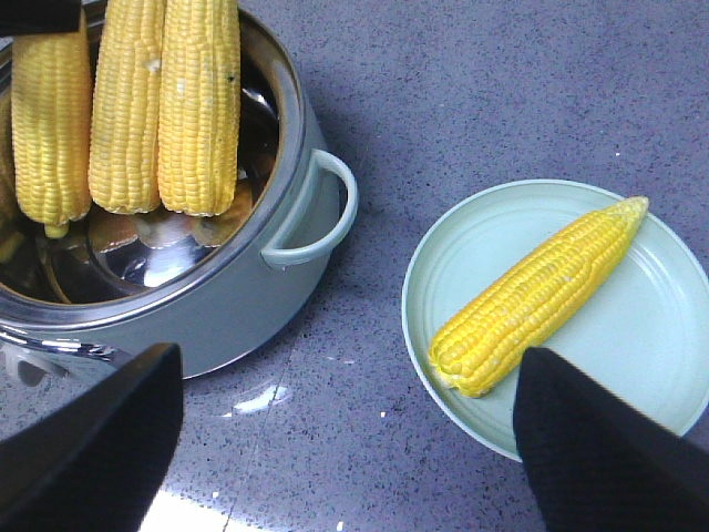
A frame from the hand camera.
| jaw tips to the green plate forward along the gripper's pointing direction | 0.216 metres. |
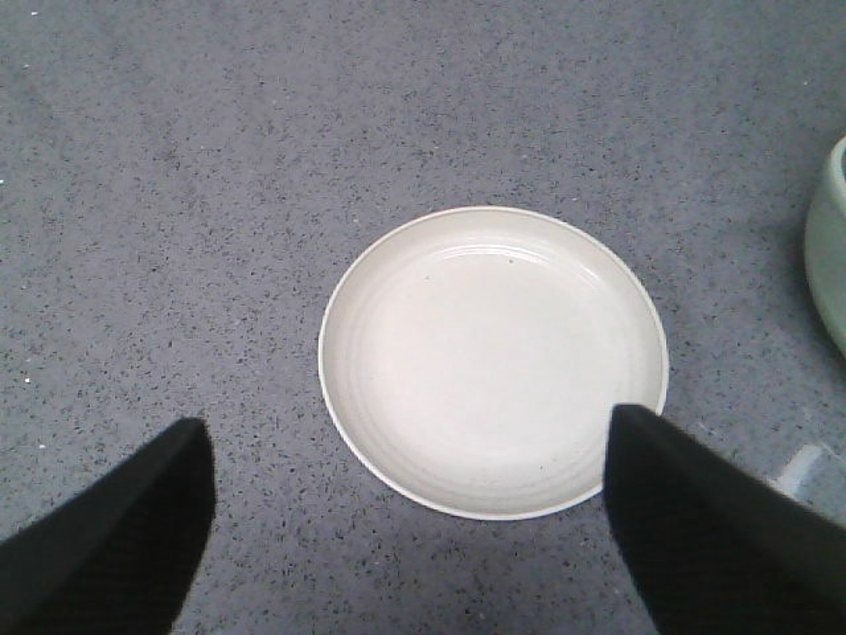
| jaw tips to the white plate forward along the gripper's pointing direction | 0.260 metres. |
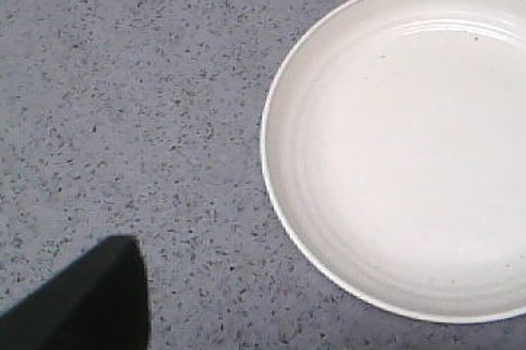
| jaw tips to the white plate forward along the gripper's pointing direction | 0.250 metres. |
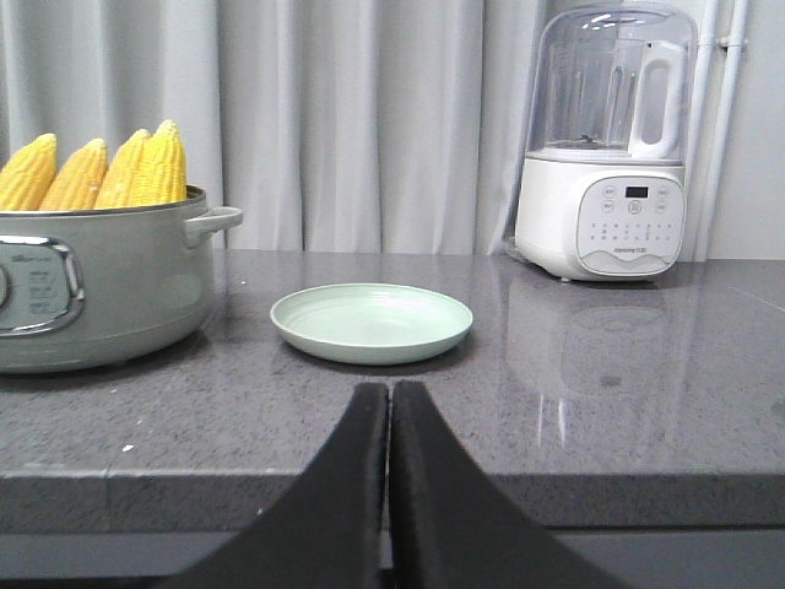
| jaw tips to the pot forward along the gripper's pointing direction | 0.335 metres. |
